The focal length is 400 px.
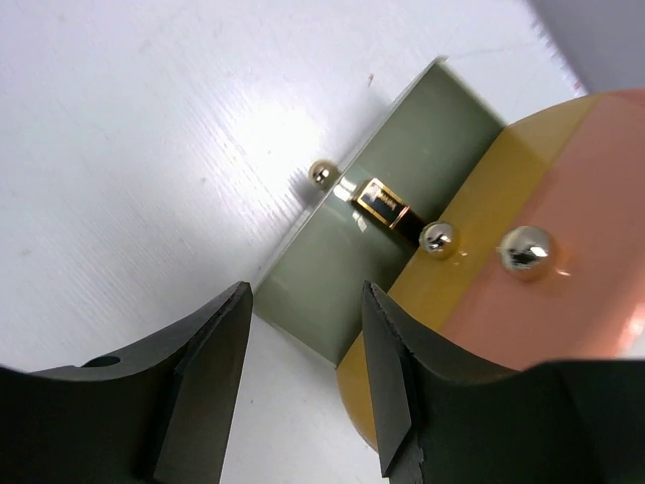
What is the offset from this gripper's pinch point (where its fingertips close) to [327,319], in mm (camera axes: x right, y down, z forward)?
(9, 35, 139)

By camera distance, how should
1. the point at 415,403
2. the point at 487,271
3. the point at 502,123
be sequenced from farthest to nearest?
the point at 502,123 > the point at 487,271 > the point at 415,403

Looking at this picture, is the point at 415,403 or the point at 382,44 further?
the point at 382,44

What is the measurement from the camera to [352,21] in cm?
35.5

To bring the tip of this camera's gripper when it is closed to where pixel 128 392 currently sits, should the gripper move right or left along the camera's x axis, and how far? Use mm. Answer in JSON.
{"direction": "left", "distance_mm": 22}

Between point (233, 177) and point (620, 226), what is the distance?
10.95 inches

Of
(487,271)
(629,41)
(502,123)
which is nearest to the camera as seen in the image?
(487,271)

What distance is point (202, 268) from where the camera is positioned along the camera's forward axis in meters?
0.342

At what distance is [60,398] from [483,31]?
0.444 m

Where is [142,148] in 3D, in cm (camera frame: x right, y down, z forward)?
(-15.1, -8.3, 32.9)

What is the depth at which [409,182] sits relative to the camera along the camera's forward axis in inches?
11.94

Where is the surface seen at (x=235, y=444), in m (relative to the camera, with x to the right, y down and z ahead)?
(-0.079, 0.177, 0.354)

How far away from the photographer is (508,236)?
6.50 inches

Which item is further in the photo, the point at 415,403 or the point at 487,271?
the point at 487,271

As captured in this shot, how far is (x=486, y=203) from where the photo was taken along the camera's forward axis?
0.767 feet

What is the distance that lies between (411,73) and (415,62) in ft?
0.038

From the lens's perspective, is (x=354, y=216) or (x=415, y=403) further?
(x=354, y=216)

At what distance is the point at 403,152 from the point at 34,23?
1.015 ft

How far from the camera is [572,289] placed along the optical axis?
14.7 cm

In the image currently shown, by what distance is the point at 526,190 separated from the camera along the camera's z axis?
208 millimetres

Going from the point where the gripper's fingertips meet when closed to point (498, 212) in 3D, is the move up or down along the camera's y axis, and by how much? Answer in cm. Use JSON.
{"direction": "up", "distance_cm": 3.6}

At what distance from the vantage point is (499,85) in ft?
1.260

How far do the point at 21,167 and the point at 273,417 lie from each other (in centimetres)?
29.9

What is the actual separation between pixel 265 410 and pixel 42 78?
1.103 ft

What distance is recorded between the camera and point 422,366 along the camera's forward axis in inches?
2.89

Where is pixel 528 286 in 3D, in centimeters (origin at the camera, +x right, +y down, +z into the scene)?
(8.7, 1.6, 16.5)

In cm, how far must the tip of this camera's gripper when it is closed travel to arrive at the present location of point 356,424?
11.0
